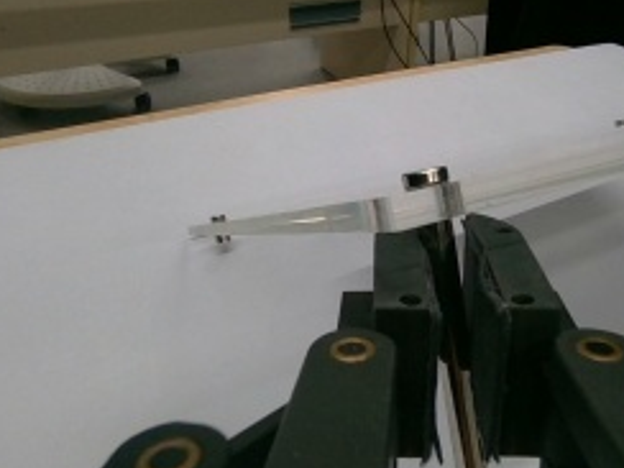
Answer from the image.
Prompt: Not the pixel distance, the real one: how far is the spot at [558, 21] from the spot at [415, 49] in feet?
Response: 1.5 feet

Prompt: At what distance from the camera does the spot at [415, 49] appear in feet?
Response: 5.3 feet

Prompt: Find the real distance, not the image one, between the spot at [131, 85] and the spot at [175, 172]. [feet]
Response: 5.0 feet

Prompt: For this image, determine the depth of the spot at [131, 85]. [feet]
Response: 5.8 feet

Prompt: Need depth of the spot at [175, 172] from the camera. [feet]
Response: 1.2 feet

